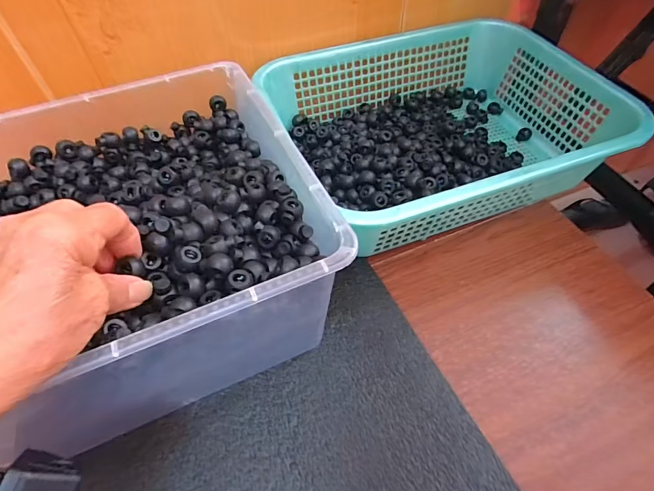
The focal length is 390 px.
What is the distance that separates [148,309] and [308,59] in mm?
376

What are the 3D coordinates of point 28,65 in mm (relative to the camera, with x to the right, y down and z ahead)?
(-310, -187, 413)

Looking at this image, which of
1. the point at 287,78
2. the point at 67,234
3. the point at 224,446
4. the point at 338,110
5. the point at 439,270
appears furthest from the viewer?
the point at 338,110

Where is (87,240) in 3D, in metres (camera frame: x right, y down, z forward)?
(-0.120, -0.002, 0.199)

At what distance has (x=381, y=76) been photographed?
0.54m

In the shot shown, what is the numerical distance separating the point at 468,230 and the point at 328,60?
28.1 cm

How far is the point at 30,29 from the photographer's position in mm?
393

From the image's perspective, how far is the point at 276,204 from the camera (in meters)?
0.31

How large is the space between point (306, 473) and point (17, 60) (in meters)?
0.48

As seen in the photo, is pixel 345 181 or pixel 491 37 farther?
pixel 491 37

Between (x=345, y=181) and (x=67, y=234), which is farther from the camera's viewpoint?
(x=345, y=181)

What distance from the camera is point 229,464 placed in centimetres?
30.1

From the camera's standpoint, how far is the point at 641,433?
1.040 feet

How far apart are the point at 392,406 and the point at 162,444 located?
0.19 m

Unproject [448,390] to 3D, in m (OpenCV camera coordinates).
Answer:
(0.104, 0.124, 0.331)

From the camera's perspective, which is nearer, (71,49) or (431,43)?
(71,49)

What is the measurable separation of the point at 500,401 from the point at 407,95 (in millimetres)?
423

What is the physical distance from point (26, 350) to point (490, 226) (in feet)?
1.40

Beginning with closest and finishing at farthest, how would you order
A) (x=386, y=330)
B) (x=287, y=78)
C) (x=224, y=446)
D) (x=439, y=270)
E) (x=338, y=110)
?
(x=224, y=446) < (x=386, y=330) < (x=439, y=270) < (x=287, y=78) < (x=338, y=110)

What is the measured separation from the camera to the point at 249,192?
31.4 centimetres

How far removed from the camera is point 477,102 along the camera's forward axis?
1.893 feet

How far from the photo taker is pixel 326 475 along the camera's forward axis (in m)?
0.29

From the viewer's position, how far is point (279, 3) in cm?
46.4
